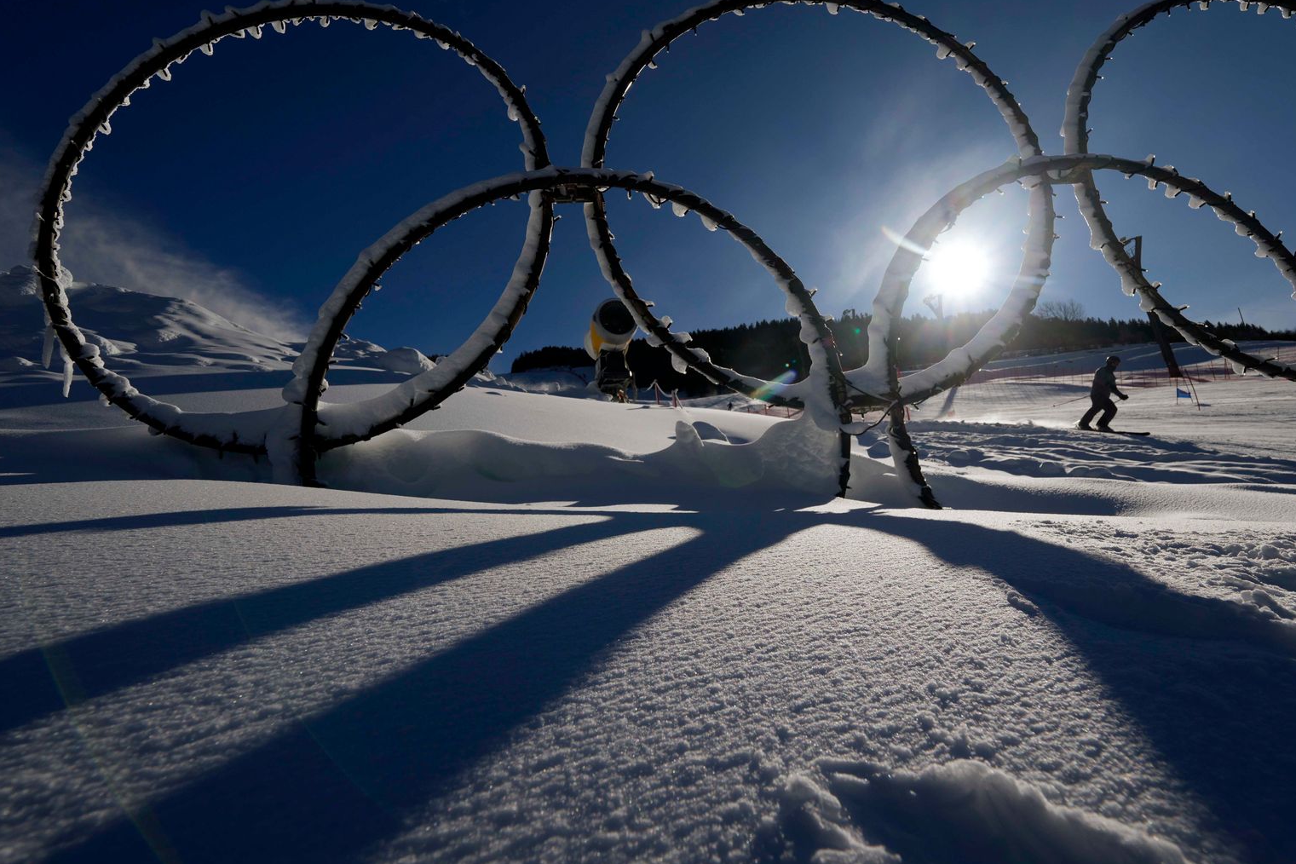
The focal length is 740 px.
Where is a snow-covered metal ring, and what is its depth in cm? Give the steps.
Location: (457, 366)
Edge pixels: (300, 356), (803, 283)
Size in pixels = sqrt((803 - 300)^2 + (356 - 283)^2) = 508 px
Actual size: about 201.9 cm
Depth = focal length * actual size / size in pixels = 740 * 201.9 / 508 = 294.1 cm
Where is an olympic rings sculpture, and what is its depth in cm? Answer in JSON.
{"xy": [820, 348], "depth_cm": 302.8}
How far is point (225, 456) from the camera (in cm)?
291.8
